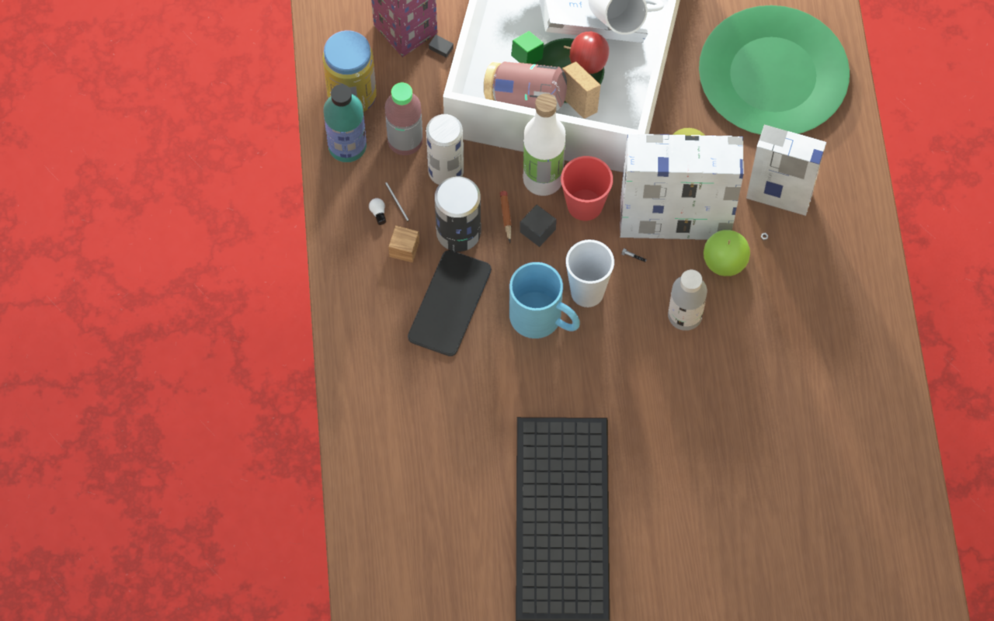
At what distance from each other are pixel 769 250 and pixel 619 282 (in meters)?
0.230

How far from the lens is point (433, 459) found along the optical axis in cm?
339.5

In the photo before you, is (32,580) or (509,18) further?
(32,580)

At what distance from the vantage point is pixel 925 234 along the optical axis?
4.556 m

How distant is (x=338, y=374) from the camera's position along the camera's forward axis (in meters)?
3.449

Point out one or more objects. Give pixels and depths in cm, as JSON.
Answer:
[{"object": "plate", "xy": [774, 70], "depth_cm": 365.1}, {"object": "keyboard", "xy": [562, 519], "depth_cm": 334.4}]

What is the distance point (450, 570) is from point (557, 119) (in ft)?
2.180

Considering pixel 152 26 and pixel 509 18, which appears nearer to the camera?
pixel 509 18

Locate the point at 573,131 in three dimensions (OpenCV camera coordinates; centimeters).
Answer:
(11.2, -26.3, 350.5)

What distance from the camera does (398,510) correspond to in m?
3.364

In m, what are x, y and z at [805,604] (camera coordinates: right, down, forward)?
(0.428, 0.408, 3.308)

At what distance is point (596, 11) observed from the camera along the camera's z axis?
3.569m

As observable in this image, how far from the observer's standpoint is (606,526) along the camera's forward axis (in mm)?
3339

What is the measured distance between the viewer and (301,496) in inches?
170.78

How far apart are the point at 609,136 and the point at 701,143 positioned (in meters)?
0.181

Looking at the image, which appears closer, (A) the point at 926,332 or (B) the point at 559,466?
(B) the point at 559,466

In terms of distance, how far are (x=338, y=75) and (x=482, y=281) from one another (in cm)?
37.1

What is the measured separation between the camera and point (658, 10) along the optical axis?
3.557 m
